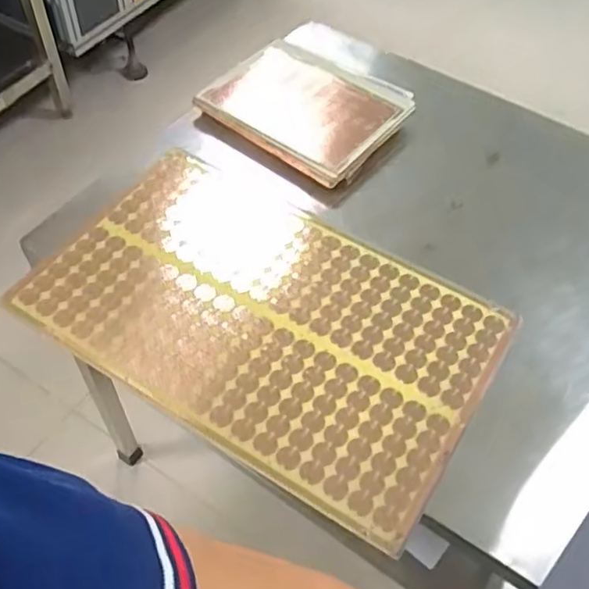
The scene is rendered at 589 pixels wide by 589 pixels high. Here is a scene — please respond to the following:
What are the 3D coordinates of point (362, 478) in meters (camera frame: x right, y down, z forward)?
(0.062, 0.169, 0.550)

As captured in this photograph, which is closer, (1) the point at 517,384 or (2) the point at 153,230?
(1) the point at 517,384

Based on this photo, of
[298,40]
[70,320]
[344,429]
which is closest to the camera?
[344,429]

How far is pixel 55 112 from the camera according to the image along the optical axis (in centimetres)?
183.8

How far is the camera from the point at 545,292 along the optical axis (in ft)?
2.474

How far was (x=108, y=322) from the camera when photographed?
0.633 metres

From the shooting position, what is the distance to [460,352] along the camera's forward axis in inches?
25.33

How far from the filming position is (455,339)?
0.653 m

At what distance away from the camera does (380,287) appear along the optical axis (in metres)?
0.690

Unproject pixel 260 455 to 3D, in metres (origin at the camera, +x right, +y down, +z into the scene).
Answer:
(-0.032, 0.150, 0.560)

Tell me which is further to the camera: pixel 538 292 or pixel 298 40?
pixel 298 40

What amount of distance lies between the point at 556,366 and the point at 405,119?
382mm

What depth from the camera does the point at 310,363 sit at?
62.4 cm

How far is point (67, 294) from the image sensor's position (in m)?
0.659

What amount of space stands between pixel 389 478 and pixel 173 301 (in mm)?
288

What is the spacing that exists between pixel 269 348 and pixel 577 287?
0.396 metres

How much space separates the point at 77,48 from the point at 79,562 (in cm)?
185.8

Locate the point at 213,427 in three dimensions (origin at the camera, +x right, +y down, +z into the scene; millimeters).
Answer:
(-78, 129, 577)

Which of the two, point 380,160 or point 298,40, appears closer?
point 380,160

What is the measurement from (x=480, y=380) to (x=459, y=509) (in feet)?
0.426

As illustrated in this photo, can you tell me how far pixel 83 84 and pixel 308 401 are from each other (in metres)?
1.739

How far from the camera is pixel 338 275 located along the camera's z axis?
69.3 centimetres

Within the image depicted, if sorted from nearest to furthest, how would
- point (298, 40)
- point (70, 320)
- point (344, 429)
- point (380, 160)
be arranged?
point (344, 429), point (70, 320), point (380, 160), point (298, 40)
